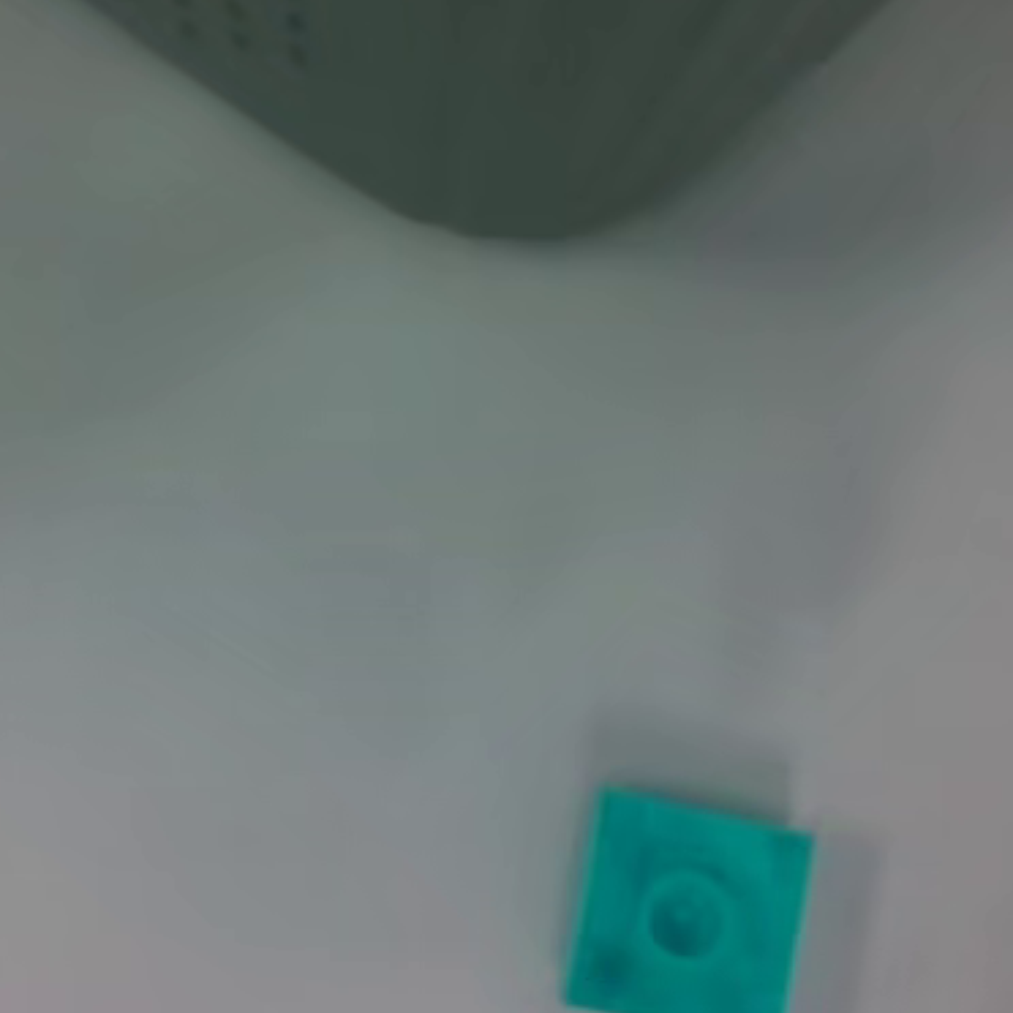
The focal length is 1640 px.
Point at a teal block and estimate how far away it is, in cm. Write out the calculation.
Location: (687, 902)
Edges: (573, 892), (801, 933)
Size in pixels = √((801 - 573)² + (933 - 892)²) = 232 px
Physical size ≈ 3.5 cm
Depth = focal length × physical size / size in pixels = 1640 × 3.5 / 232 = 24.7 cm
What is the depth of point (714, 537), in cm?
27.2
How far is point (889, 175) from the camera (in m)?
0.284
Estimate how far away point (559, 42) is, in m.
0.173
